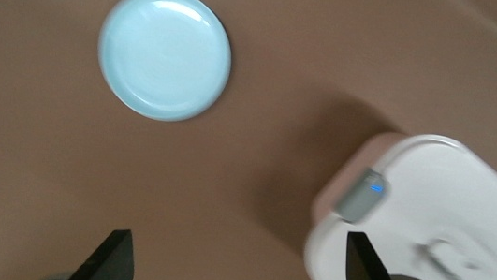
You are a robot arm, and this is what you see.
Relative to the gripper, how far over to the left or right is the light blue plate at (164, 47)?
That's 13.3 centimetres left.

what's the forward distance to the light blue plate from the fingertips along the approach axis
Still 37.6 centimetres.

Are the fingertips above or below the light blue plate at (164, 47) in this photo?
In the photo, the fingertips are below the light blue plate at (164, 47).

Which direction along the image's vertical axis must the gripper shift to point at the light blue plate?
Move the hand up.

